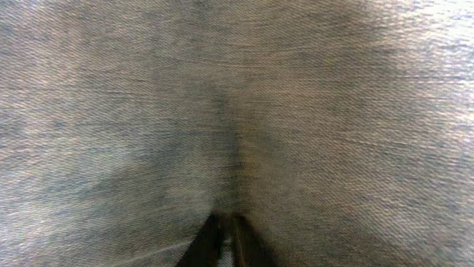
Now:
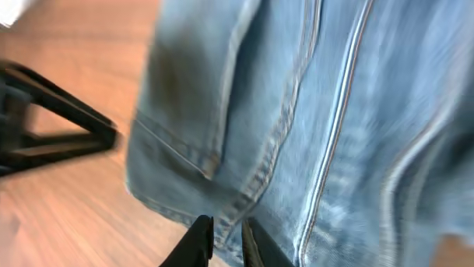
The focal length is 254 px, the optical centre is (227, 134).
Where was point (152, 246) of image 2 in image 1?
out of view
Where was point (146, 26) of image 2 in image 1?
out of view
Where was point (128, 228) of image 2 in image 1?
out of view
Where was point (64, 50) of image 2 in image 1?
out of view
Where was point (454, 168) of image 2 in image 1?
out of view
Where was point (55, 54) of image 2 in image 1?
out of view
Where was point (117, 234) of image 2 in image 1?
out of view
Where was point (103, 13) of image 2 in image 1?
out of view
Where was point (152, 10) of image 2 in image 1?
out of view
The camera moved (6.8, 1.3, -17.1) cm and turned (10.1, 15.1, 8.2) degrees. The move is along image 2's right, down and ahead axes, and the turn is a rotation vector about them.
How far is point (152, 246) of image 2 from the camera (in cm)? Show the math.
Match in image 1: out of view, so can't triangulate
Depth ≈ 27.1 cm
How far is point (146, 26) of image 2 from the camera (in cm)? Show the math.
Match in image 1: out of view, so can't triangulate
Depth ≈ 28.8 cm
